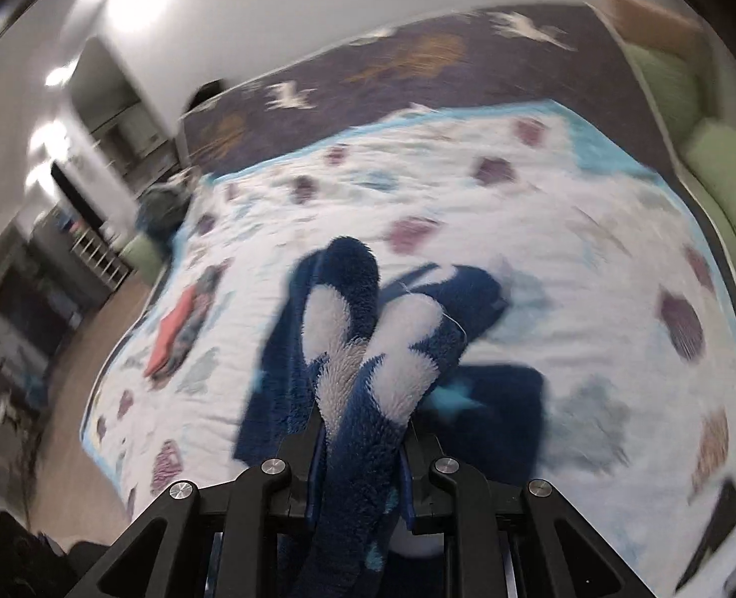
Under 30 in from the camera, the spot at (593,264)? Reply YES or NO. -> YES.
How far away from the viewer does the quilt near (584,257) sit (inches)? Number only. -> 13.0
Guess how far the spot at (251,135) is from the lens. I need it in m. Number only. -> 1.117
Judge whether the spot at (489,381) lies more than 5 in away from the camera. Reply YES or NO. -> YES.
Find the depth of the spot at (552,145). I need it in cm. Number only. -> 59.4
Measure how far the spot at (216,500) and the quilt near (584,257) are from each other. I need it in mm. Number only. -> 434
